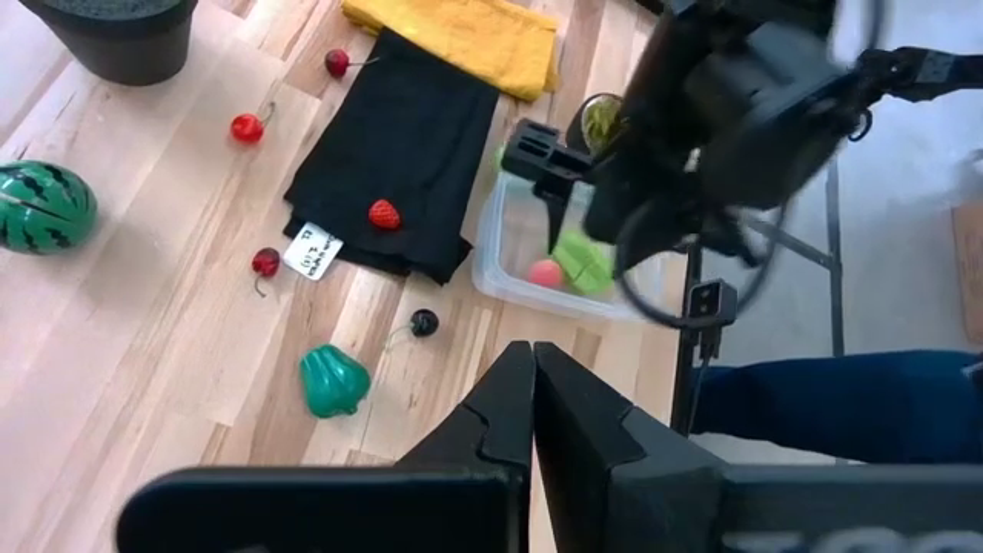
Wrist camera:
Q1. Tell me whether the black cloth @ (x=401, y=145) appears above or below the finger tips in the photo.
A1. Above.

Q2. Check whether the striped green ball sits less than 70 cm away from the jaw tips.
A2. Yes.

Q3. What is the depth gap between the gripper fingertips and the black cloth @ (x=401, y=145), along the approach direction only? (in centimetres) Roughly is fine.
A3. 40

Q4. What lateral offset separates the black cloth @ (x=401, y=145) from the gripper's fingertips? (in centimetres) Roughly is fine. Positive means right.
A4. -10

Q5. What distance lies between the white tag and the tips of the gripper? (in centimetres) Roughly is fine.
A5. 36

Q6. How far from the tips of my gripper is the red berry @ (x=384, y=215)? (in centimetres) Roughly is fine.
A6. 36

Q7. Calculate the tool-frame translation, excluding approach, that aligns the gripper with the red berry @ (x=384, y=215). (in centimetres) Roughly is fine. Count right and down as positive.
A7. (-11, 4)

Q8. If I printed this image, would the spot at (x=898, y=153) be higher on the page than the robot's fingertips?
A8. Yes.

